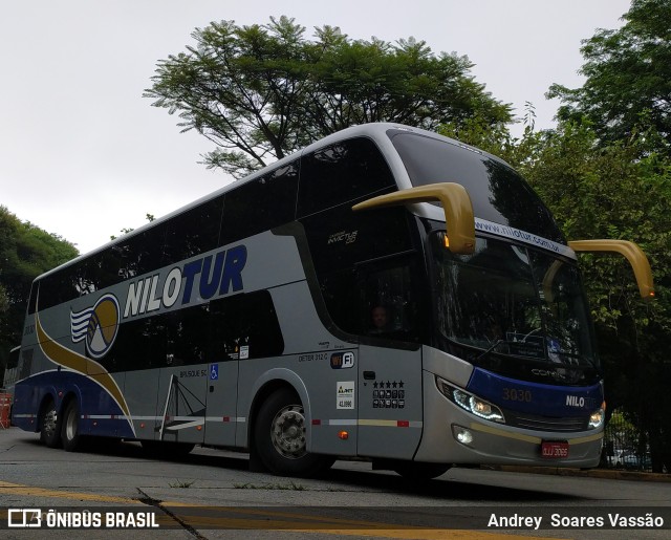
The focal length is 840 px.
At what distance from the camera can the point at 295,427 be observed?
32.7 ft

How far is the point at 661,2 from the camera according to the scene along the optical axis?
87.4 ft

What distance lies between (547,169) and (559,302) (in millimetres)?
7279

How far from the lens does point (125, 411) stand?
14.4 metres

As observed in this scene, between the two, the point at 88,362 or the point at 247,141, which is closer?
the point at 88,362

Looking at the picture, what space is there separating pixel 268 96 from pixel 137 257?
1188cm

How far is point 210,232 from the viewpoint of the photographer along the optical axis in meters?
12.5

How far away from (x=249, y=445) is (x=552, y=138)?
33.0 ft

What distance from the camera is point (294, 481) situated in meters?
9.27

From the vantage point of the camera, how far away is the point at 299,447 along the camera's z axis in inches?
388

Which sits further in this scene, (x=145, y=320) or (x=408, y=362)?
(x=145, y=320)

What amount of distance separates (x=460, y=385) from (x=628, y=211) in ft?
27.2

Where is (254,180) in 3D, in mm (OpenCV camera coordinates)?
(-1134, -1244, 11719)

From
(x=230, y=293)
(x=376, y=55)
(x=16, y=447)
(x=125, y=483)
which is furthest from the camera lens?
(x=376, y=55)

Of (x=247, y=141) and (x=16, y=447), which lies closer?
(x=16, y=447)

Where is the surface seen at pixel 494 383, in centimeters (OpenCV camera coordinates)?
(154, 110, 816)

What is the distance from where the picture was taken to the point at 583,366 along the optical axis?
9156mm

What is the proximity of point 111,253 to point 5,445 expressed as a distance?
18.0 feet

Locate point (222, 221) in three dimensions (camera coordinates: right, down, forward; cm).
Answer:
(-164, -70, 1221)

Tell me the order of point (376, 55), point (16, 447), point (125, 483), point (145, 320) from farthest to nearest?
point (376, 55) > point (16, 447) > point (145, 320) > point (125, 483)

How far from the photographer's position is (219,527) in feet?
17.8

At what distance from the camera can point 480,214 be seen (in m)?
9.09

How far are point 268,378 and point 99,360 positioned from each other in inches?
255
